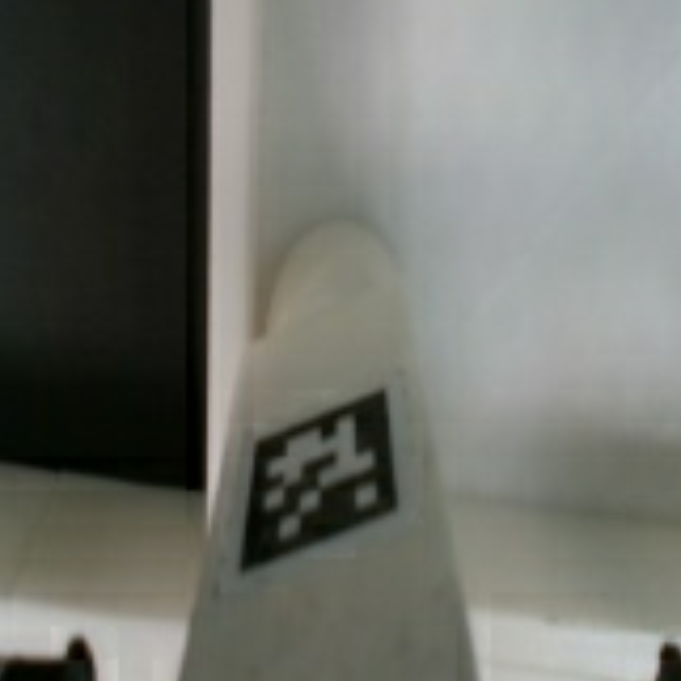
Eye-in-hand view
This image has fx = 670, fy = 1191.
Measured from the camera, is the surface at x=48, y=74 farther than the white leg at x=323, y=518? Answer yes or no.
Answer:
Yes
